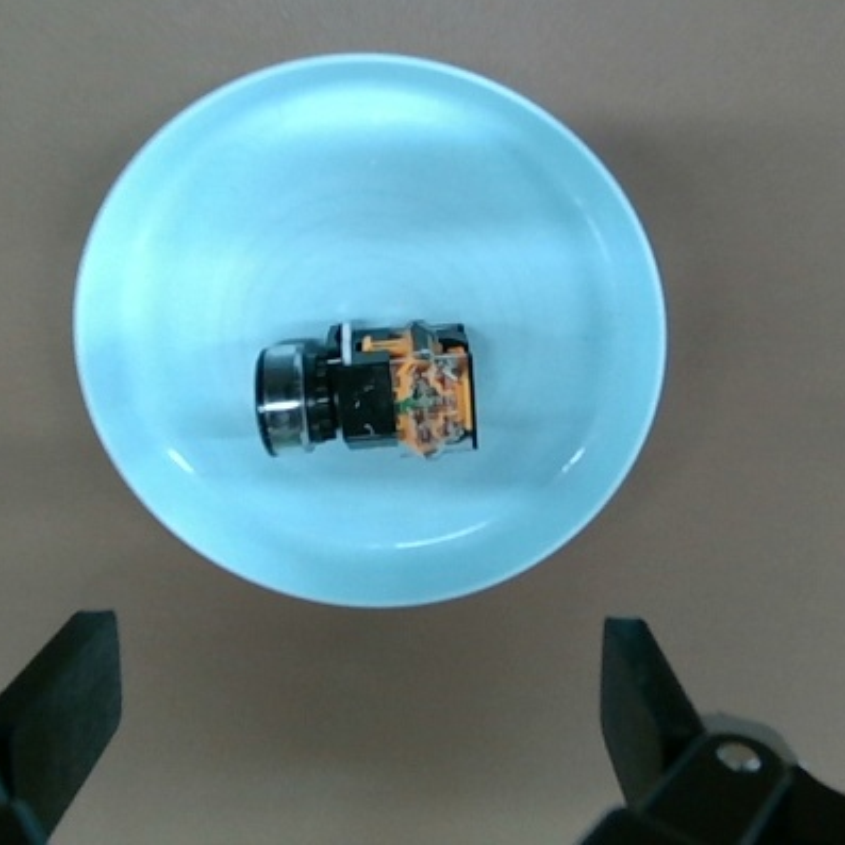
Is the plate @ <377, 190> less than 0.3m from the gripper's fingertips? yes
